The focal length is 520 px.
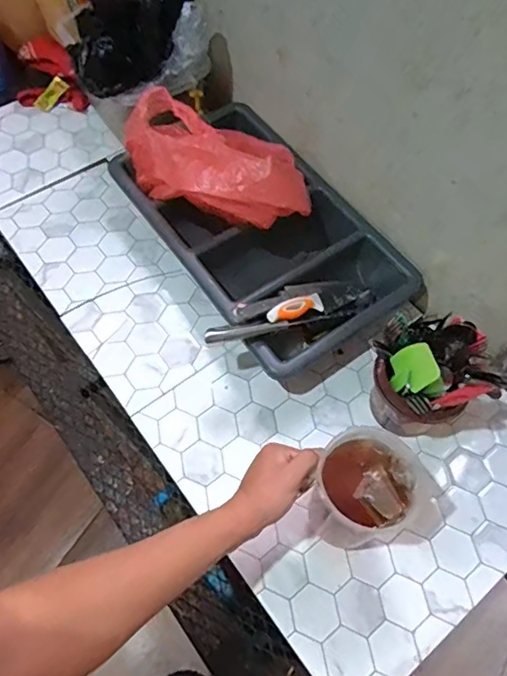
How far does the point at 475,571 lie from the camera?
2.277ft

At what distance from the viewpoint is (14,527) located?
139.7 centimetres

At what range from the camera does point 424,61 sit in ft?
2.14

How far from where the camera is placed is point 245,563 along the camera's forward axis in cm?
69.7

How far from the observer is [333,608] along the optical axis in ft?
2.21

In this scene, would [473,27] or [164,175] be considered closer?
[473,27]

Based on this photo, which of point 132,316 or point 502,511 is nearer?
point 502,511

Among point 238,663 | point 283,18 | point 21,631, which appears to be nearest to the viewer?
point 21,631

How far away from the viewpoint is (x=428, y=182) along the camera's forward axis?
2.429 ft

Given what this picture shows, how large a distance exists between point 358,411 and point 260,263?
0.29m

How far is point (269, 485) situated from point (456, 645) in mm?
1095

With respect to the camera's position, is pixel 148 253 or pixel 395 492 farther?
pixel 148 253

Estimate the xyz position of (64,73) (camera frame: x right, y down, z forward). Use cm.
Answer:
(-39.2, -54.9, 107.9)

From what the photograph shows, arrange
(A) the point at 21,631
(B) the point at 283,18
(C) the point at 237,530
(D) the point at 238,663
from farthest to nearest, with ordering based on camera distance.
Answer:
(B) the point at 283,18, (D) the point at 238,663, (C) the point at 237,530, (A) the point at 21,631

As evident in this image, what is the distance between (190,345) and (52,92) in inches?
25.88

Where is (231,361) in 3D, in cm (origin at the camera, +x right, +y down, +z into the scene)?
(-3.5, 3.8, 83.7)

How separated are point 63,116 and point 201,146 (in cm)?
49.0

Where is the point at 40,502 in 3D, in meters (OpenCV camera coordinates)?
(-0.584, 0.450, 1.427)

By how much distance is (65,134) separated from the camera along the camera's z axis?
1.06 m

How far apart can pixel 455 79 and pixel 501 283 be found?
274mm

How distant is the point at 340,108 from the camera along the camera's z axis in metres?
0.81

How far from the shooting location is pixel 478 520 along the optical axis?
73.6cm

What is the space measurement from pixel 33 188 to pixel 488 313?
0.84 m
